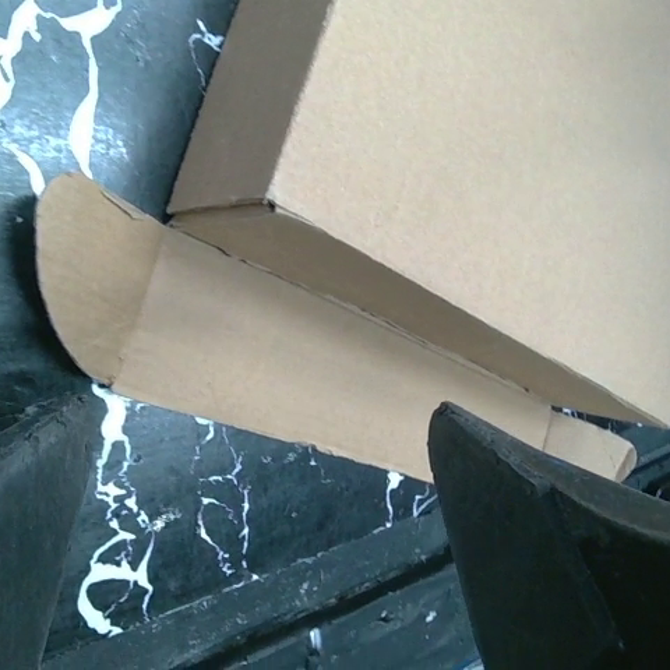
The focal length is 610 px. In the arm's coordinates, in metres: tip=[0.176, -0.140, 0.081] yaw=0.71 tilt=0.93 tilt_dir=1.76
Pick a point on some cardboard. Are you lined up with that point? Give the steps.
Cardboard: pixel (465, 157)
Going straight down, the gripper lands at: (150, 374)
Offset right in the image ≈ 0.078 m
Offset up in the image ≈ 0.071 m
Image right, in the arm's axes = (cos(yaw), sin(yaw)) = (cos(0.71), sin(0.71)) = (0.758, 0.652)
Image up, in the arm's axes = (-sin(yaw), cos(yaw)) = (-0.652, 0.758)
Move = offset right × image right + offset up × image up = 0.078 × (0.758, 0.652) + 0.071 × (-0.652, 0.758) = (0.013, 0.105) m
Target = tip + move = (0.176, -0.140) + (0.013, 0.105) = (0.189, -0.035) m
Length of the move = √(0.013² + 0.105²) = 0.106 m
Lined up (within 0.02 m)? 0.106 ≥ 0.02, so no
